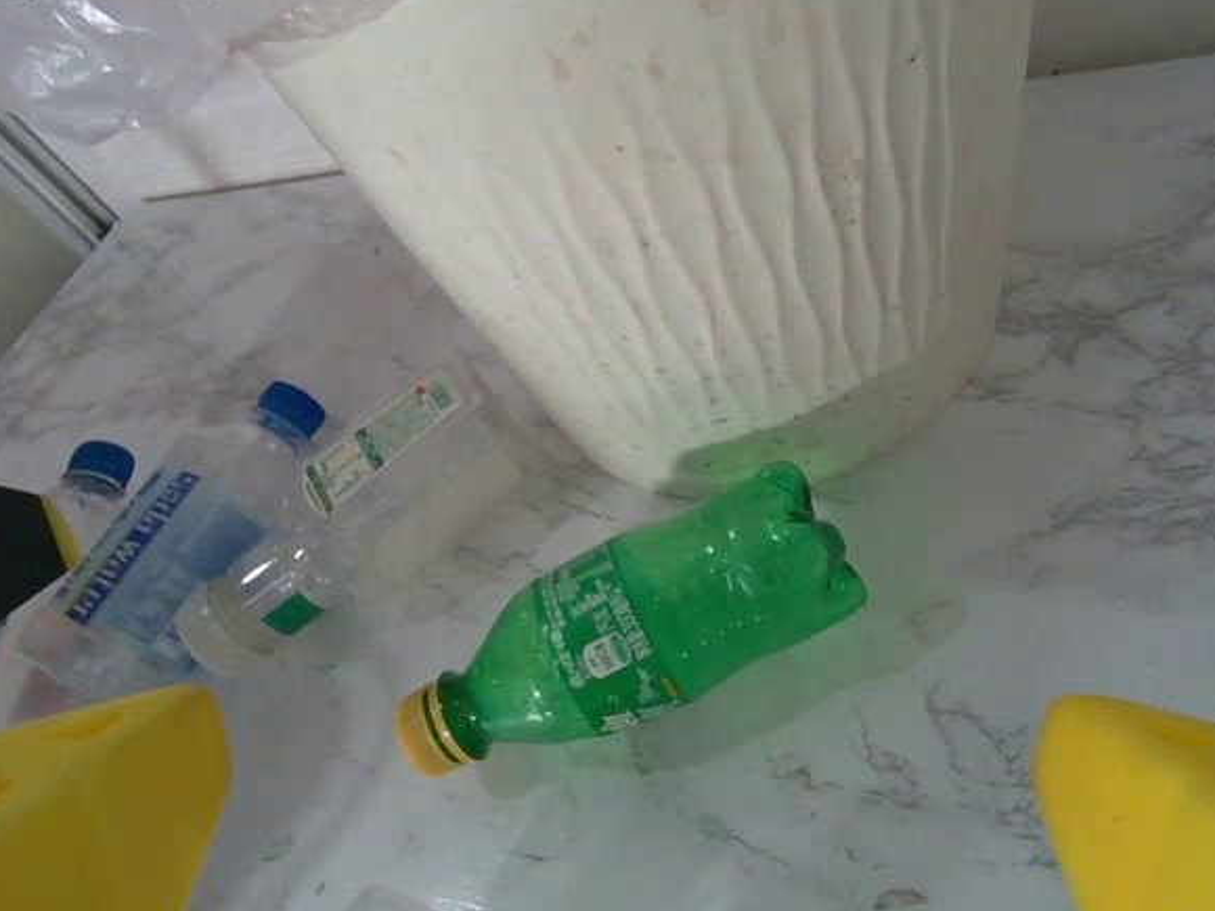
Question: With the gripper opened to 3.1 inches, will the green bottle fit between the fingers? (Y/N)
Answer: Y

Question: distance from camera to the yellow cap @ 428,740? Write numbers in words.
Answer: Eleven inches

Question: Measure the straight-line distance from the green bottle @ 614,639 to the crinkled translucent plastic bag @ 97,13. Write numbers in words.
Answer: Eight inches

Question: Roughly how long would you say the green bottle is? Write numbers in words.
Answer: Six inches

